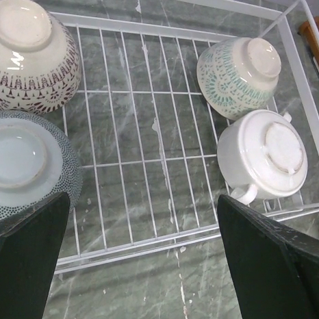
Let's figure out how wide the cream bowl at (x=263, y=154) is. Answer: 4.0 inches
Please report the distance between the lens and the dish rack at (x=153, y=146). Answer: 13.9 inches
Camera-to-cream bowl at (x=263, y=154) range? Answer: 11.4 inches
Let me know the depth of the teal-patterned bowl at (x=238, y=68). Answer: 12.3 inches
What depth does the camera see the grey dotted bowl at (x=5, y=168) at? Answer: 7.4 inches
